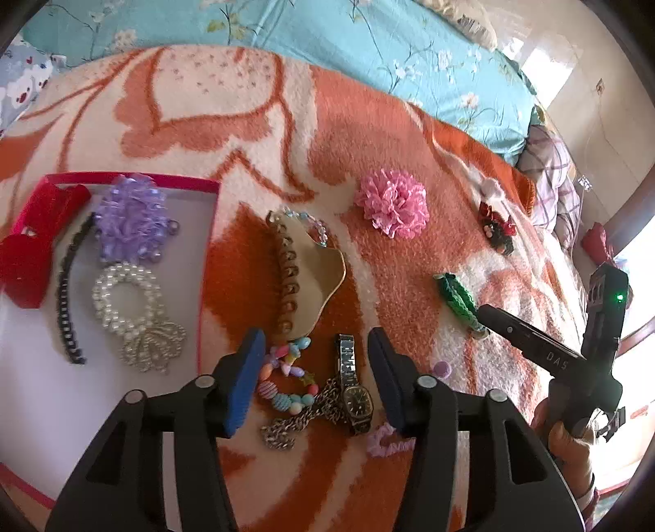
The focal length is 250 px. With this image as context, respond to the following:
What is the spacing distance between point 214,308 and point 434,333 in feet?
0.667

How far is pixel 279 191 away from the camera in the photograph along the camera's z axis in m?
0.273

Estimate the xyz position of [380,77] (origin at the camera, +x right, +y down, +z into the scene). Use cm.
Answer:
(12.7, -36.9, 37.6)

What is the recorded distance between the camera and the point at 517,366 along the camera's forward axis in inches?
8.68

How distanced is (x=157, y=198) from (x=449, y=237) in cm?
34.0

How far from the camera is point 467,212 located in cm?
34.7

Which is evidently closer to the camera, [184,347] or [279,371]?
[184,347]

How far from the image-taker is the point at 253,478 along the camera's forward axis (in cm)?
12.6

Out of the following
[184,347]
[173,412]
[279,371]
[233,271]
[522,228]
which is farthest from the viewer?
[522,228]

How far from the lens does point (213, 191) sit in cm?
20.8

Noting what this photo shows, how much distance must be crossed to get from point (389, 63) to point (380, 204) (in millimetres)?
346

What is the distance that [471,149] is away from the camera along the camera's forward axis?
0.489m

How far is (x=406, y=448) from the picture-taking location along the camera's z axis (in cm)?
14.8

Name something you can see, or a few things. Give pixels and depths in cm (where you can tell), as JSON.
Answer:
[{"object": "red bow", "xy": [29, 262]}, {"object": "colourful bead bracelet", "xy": [287, 377]}, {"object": "pink-rimmed box", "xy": [193, 182], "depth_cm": 19.6}, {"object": "wristwatch", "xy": [354, 389], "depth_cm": 18.2}, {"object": "metal chain", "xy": [299, 422]}]

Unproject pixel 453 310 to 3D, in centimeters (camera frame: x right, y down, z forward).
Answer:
(15.2, 4.7, 24.5)

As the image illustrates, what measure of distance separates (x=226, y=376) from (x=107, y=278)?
0.463 ft

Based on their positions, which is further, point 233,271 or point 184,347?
point 233,271

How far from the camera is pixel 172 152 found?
0.227 meters
